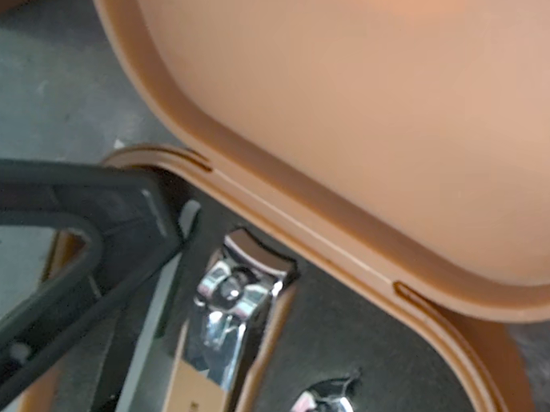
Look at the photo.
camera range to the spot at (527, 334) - 3 inches.
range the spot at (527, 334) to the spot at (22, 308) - 3 inches.
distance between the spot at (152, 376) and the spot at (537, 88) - 4 inches.
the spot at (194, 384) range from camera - 5 inches.
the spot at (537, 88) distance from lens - 3 inches.
